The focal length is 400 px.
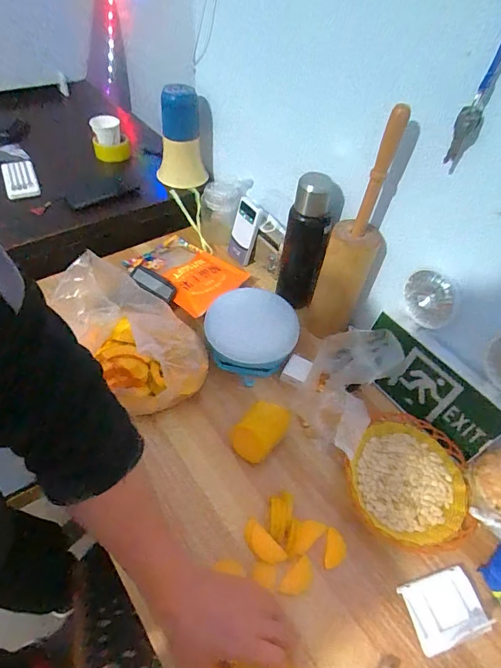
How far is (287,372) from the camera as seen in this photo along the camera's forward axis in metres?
0.760

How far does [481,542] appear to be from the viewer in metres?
0.597

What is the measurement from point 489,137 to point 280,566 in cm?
63.4

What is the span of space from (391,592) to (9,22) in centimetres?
181.1

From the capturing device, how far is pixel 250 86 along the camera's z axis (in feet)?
2.748

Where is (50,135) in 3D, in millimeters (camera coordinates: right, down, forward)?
(-592, -588, 1172)

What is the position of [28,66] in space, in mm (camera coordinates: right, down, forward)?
(-752, -904, 1341)

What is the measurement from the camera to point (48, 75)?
4.456 ft

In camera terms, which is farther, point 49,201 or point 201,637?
point 49,201

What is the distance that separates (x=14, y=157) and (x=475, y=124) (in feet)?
3.589

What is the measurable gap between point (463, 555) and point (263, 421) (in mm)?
355

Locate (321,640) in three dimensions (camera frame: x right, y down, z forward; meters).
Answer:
(0.091, 0.396, 0.511)

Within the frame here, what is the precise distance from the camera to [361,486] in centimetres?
62.5

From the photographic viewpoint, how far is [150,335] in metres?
0.597

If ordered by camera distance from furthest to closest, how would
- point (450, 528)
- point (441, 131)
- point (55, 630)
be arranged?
1. point (55, 630)
2. point (450, 528)
3. point (441, 131)

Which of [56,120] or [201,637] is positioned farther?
[56,120]

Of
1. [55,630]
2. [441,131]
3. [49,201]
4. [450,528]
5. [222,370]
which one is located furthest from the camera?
[55,630]

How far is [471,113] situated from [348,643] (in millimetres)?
687

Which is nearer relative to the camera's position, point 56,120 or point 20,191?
point 20,191

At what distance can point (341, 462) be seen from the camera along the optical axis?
0.652 metres

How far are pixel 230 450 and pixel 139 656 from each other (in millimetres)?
562

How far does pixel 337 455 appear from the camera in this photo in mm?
660

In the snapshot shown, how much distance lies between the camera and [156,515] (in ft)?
1.473
